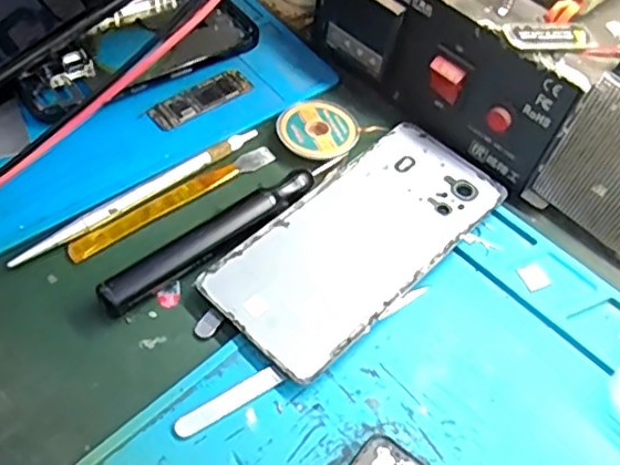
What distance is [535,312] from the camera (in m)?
0.318

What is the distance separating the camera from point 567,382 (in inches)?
11.71

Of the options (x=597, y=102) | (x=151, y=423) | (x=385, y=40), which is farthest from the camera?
(x=385, y=40)

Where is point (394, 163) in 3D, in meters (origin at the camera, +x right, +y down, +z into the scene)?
(0.047, -0.038, 0.360)

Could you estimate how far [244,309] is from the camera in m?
0.301

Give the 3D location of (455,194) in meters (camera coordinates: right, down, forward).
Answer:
(0.078, -0.021, 0.352)

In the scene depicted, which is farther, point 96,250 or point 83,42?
point 83,42

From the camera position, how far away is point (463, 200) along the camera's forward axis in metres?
0.349

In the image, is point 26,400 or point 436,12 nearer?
point 26,400

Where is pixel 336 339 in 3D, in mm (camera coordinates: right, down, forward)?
(12, 48, 295)

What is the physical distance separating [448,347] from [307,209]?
0.322 feet

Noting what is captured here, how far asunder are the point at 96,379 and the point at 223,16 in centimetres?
25.1

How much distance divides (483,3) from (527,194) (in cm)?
10.3

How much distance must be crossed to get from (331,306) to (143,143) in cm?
14.3

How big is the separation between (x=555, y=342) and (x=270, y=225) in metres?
0.148

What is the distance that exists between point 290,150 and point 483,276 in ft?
0.401

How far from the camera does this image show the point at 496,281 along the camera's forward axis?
326mm

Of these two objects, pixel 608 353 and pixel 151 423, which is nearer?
pixel 151 423

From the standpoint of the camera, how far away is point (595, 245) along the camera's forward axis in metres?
0.357

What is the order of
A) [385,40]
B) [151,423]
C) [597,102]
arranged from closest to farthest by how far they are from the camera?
[151,423], [597,102], [385,40]

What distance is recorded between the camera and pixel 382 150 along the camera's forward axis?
14.36 inches

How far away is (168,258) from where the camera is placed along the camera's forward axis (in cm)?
30.7

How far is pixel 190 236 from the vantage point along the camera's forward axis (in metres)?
0.315
